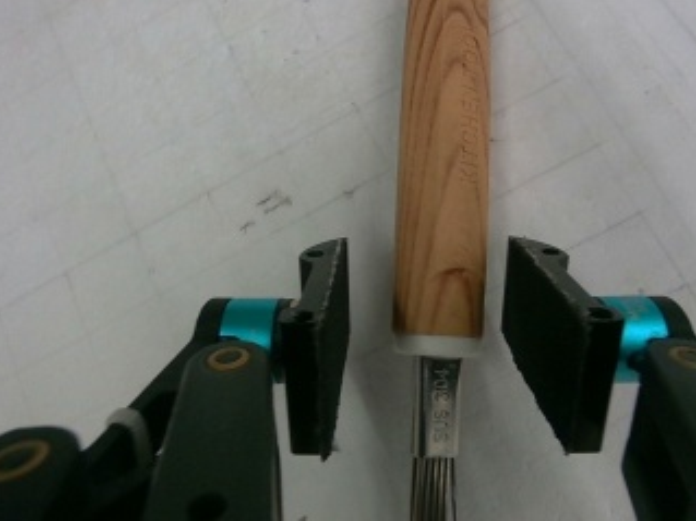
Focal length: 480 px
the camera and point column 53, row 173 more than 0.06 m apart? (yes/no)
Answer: yes
